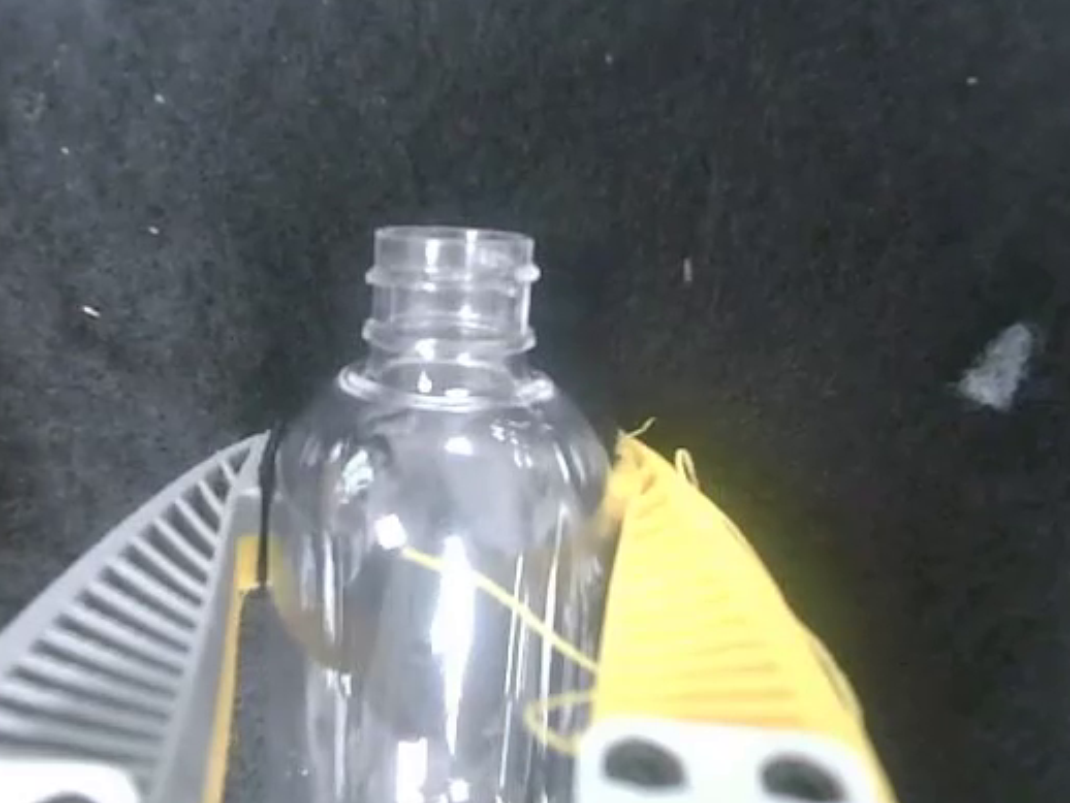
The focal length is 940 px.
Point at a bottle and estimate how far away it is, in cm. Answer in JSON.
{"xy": [434, 506], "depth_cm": 10.5}
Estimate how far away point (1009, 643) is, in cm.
13.8
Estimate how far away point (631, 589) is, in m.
0.104
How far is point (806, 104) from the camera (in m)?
0.124
